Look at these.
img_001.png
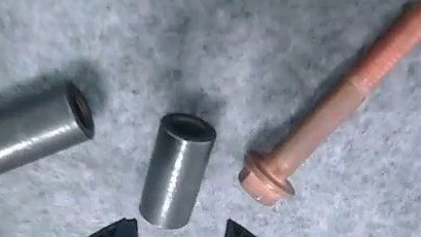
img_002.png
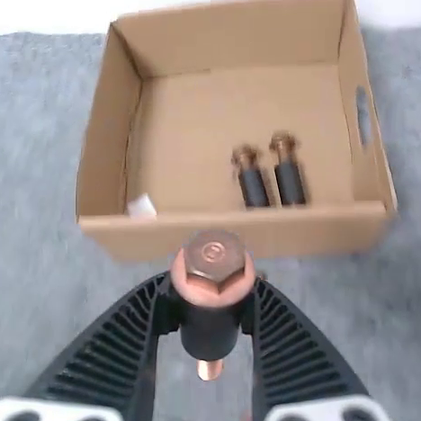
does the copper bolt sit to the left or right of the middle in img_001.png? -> right
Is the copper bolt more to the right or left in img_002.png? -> right
